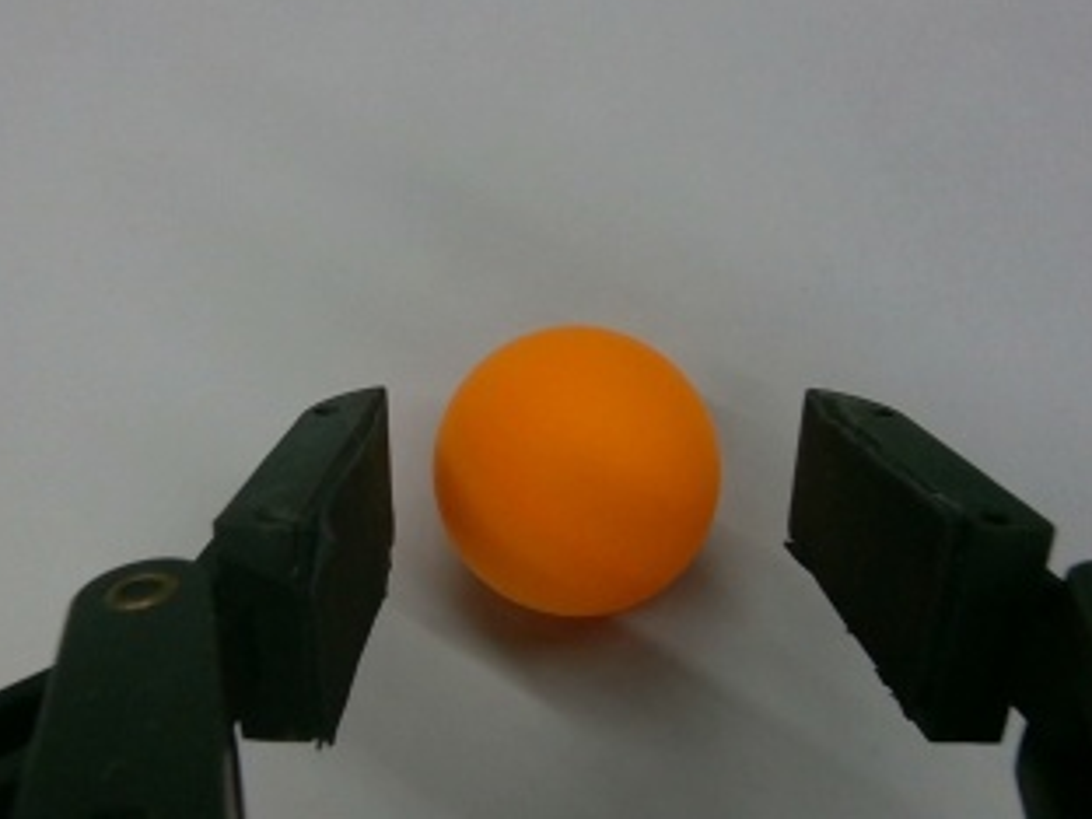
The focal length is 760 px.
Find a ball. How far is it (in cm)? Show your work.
Location: (575, 470)
Edges: (577, 327), (577, 617)
Span in pixels = 617 - 327 = 290 px
Physical span ~ 4.0 cm
Depth = focal length * physical span / span in pixels = 760 * 4.0 / 290 = 10.5 cm
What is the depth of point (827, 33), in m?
0.17
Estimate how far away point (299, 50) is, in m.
0.16
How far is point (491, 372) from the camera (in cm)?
10.7
